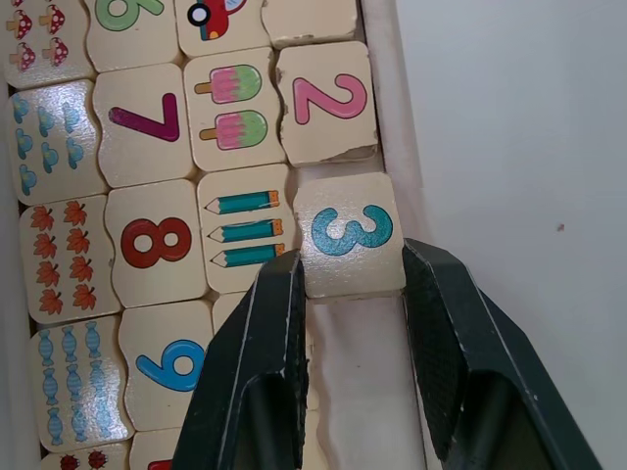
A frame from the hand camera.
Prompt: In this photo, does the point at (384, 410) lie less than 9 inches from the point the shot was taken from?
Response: Yes

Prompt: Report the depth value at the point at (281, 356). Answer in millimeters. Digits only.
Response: 64

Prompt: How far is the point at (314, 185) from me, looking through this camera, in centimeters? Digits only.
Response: 11.0

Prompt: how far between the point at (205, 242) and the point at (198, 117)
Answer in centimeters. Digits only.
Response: 3.7

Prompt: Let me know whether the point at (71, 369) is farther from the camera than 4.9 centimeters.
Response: Yes

